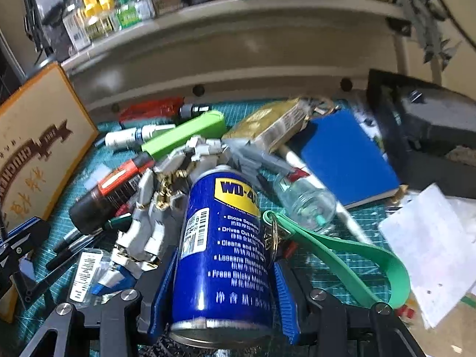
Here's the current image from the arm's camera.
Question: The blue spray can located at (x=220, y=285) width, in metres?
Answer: Approximately 0.038m

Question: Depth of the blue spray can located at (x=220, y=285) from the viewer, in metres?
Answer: Approximately 0.079m

